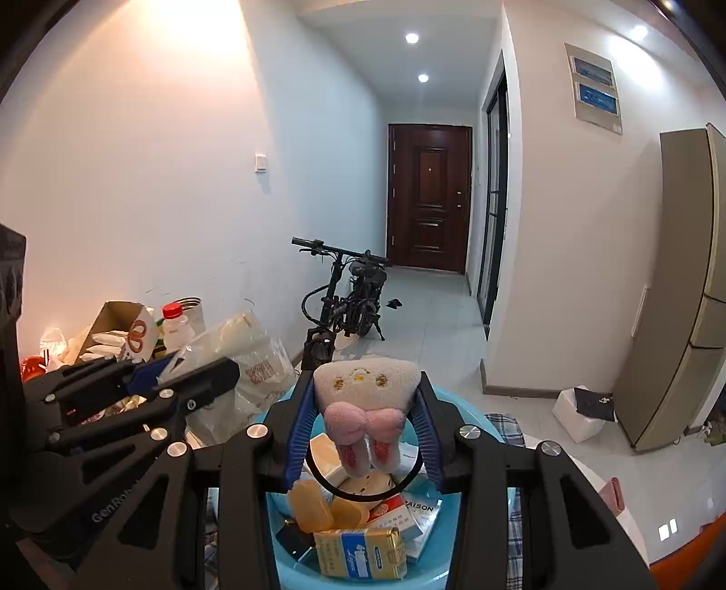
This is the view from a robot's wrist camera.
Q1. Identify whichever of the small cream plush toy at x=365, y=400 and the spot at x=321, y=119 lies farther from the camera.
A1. the spot at x=321, y=119

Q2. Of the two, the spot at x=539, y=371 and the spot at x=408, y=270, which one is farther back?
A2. the spot at x=408, y=270

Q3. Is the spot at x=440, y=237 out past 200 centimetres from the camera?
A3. yes

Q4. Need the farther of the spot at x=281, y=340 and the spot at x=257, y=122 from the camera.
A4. the spot at x=281, y=340

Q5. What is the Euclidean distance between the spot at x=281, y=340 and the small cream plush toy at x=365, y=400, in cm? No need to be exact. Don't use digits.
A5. one hundred sixty centimetres

